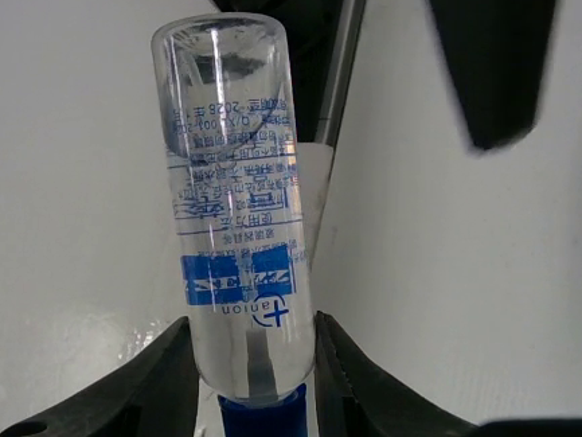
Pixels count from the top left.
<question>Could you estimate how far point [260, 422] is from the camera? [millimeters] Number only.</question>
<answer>129</answer>
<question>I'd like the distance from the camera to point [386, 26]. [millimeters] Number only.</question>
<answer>424</answer>
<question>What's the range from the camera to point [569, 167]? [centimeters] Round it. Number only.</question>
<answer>34</answer>
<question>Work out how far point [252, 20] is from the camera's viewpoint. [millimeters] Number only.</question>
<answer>121</answer>
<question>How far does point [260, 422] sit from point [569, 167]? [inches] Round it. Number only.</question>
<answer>12</answer>
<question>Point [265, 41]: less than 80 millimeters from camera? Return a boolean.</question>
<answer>False</answer>
